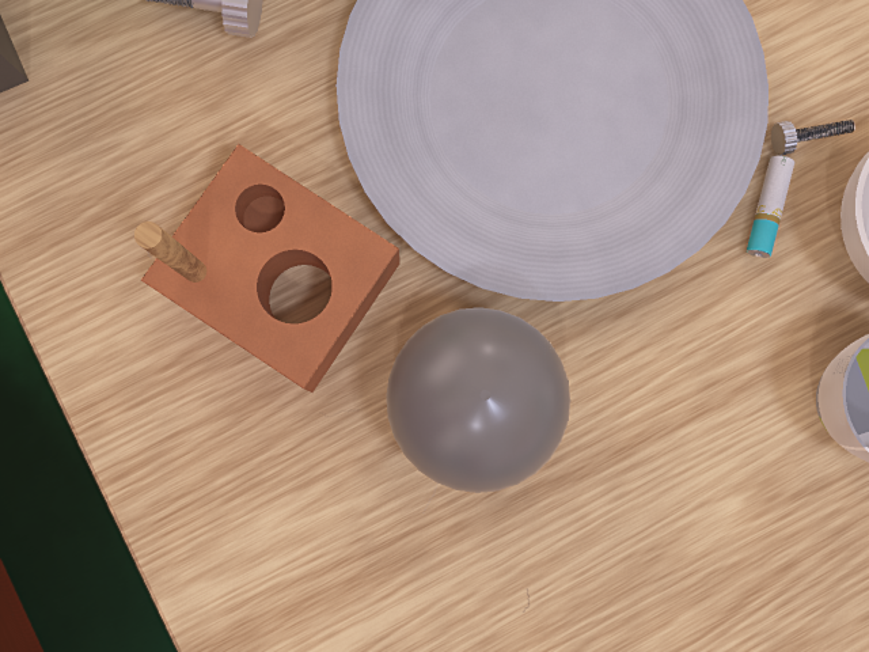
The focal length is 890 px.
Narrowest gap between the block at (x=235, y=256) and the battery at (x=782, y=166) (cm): 15.1 cm
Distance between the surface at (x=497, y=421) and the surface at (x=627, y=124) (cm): 16.1 cm
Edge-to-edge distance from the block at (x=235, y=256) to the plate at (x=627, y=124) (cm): 0.6 cm
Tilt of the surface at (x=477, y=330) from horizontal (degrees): 43°
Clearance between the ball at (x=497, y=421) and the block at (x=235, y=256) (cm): 2.4 cm
